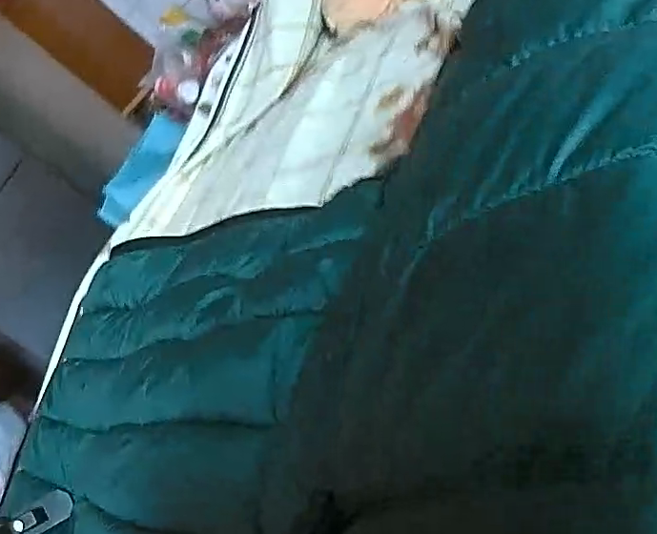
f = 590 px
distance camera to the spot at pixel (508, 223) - 0.109 m
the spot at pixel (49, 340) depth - 1.691 m
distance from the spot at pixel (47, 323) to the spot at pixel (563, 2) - 1.852 m
